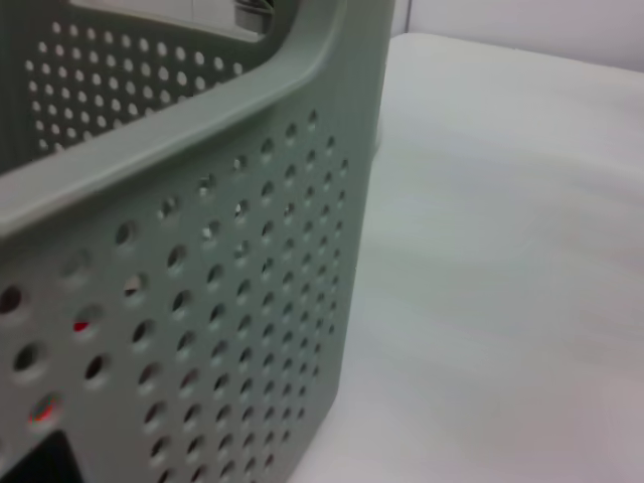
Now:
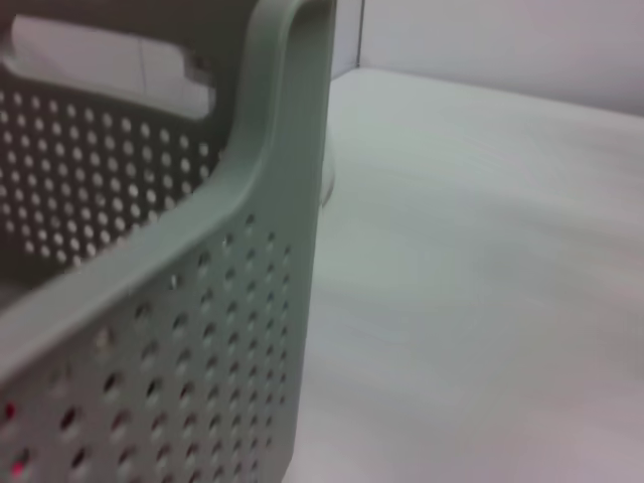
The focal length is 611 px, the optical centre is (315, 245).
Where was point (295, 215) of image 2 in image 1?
[356, 127]
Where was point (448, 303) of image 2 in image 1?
[498, 260]
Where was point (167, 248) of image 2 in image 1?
[237, 106]
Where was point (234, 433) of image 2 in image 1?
[286, 350]
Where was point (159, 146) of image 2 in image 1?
[213, 75]
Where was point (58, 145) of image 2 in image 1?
[110, 77]
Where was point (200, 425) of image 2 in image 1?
[255, 330]
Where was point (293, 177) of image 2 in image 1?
[357, 82]
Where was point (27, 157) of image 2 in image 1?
[78, 90]
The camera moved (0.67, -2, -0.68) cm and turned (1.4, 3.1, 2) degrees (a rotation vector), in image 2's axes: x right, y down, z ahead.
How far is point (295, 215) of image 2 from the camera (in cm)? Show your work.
In image 1: (356, 127)
Lens distortion: small
Without the rotation = (356, 127) rotated by (-1.4, -3.1, -2) degrees = (319, 142)
Parallax in y = 142 - 215 = -73 px
Pixels from centre = 142 - 245 = -103 px
Depth = (focal length × move down - pixels from centre × move ahead) / parallax = (611 × (-2) - (-103) × (-0.68)) / (-73) = (-1222 - 70.04) / (-73) = -1292.04 / (-73) = 17.7 cm
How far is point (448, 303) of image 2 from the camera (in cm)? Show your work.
In image 1: (498, 260)
Lens distortion: small
Without the rotation = (498, 260) rotated by (-1.4, -3.1, -2) degrees = (463, 269)
Parallax in y = 269 - 303 = -34 px
Pixels from centre = 269 - 245 = 24 px
Depth = (focal length × move down - pixels from centre × move ahead) / parallax = (611 × (-2) - 24 × (-0.68)) / (-34) = (-1222 - (-16.32)) / (-34) = -1205.68 / (-34) = 35.5 cm
